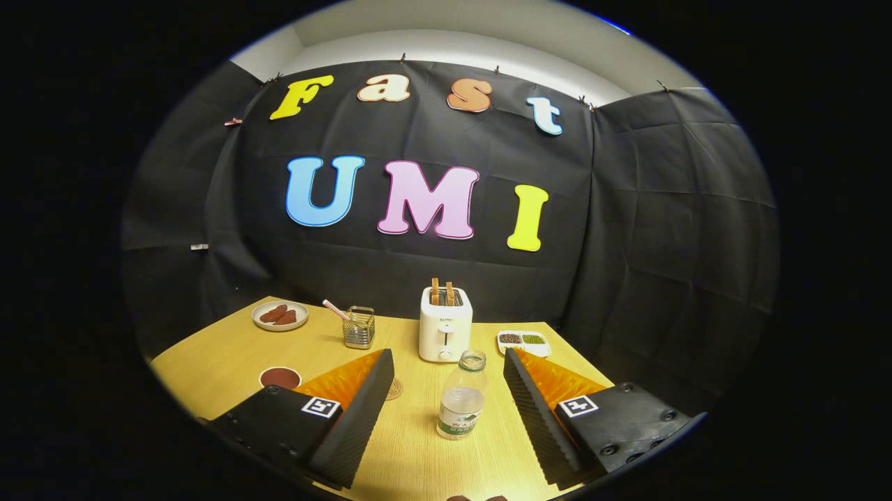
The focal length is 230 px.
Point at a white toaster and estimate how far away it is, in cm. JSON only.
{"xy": [444, 331], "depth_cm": 45.7}
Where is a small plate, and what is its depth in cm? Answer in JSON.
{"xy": [261, 310], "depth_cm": 53.7}
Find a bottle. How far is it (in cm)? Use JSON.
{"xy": [465, 381], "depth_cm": 22.5}
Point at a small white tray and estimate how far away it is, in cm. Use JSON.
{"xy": [540, 350], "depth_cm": 53.9}
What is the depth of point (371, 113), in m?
0.672
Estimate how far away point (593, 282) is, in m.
0.877
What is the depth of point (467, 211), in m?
0.782
